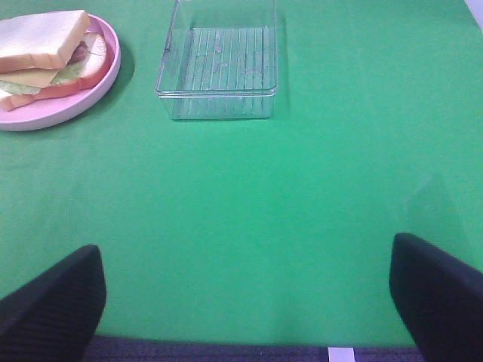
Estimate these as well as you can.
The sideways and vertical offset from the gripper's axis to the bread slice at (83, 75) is 183 millimeters to the left and 12 millimeters up.
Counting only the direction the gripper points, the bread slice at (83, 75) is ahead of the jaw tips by 372 millimeters.
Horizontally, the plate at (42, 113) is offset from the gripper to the left.
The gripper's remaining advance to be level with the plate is 349 millimeters.
